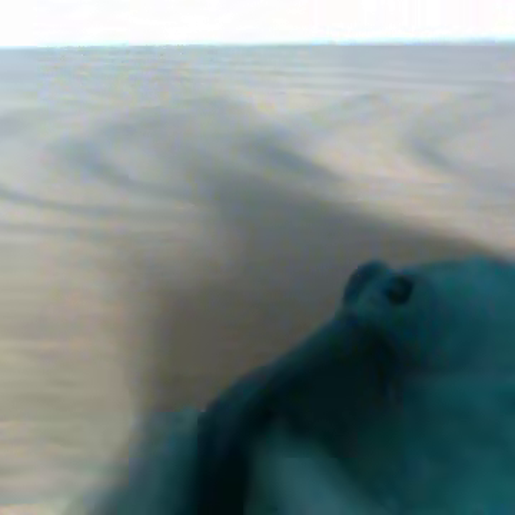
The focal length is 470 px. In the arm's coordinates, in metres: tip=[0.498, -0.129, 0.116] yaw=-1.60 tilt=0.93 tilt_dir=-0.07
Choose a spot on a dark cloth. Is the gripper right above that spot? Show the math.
Dark cloth: at (478, 386)
Spot straight below the gripper: (204, 459)
Error right in the picture ≈ 0.132 m
Error up in the picture ≈ 0.034 m
Picture right, in the arm's axes = (cos(yaw), sin(yaw)) = (cos(-1.60), sin(-1.60)) = (-0.029, -1.000)
Picture up, in the arm's axes = (-sin(yaw), cos(yaw)) = (1.000, -0.029)
Move = error right × picture right + error up × picture up = 0.132 × (-0.029, -1.000) + 0.034 × (1.000, -0.029) = (0.030, -0.133) m
New position = tip + move = (0.498, -0.129) + (0.030, -0.133) = (0.528, -0.262) m
Length of the move = √(0.030² + (-0.133)²) = 0.136 m
Lined up (within 0.02 m)? 0.136 ≥ 0.02, so no
